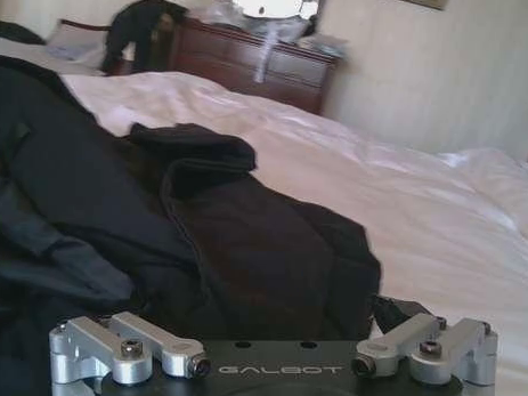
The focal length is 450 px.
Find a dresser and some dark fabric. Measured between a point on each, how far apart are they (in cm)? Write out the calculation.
Dresser: pixel (219, 54), depth ≈ 313.2 cm
Dark fabric: pixel (132, 25), depth ≈ 287.4 cm
Gap across the image ≈ 55.5 cm
Depth gap = 313.2 - 287.4 = 25.8 cm
Straight-line distance = √(gap across the image² + depth gap²) = √(55.5² + 25.8²) = 61.2 cm
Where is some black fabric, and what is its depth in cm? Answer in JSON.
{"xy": [11, 31], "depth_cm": 370.6}
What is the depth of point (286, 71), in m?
3.04
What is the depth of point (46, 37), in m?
3.87
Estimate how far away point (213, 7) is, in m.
3.10
